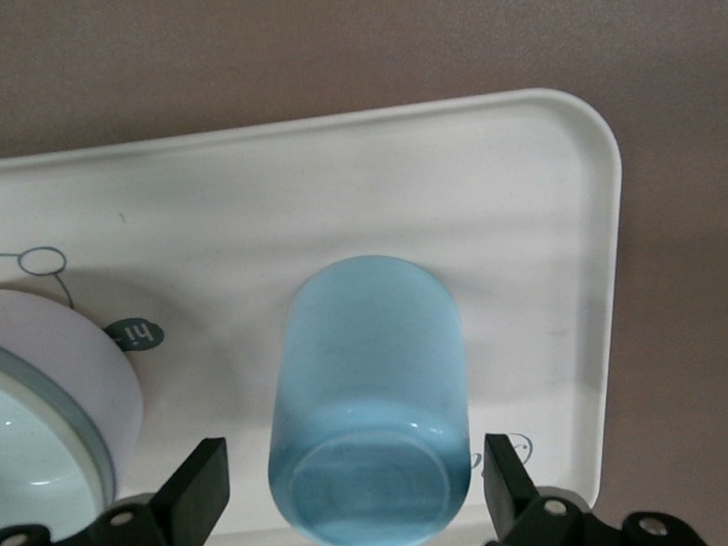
lateral gap from the fingertips to the light blue cup: Right 0.6 cm
the white bowl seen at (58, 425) lateral offset from jaws: Left 9.2 cm
in-hand camera vertical offset from the gripper's centerline to the white bowl: Up 1.6 cm
Wrist-cam up/down from the gripper axis toward the light blue cup: Up
